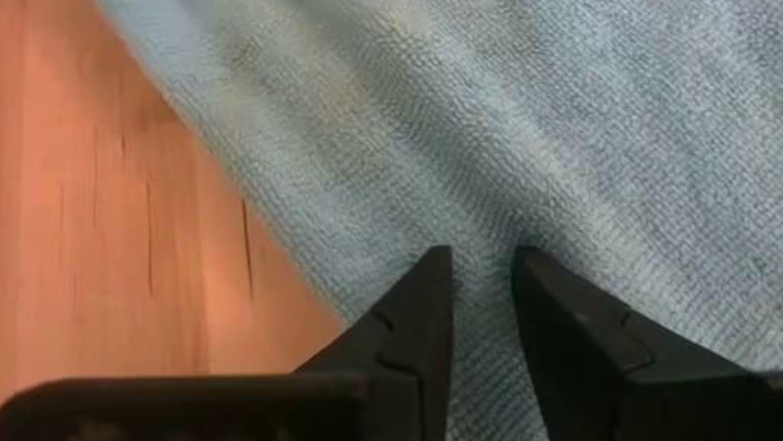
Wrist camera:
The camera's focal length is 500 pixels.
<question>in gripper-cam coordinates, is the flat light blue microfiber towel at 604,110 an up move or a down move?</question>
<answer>up</answer>
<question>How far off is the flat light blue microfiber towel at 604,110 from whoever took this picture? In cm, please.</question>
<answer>11</answer>
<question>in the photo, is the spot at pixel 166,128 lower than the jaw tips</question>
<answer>nope</answer>
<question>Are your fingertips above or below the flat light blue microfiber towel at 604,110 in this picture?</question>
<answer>below</answer>
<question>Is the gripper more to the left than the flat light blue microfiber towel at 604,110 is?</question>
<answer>yep</answer>
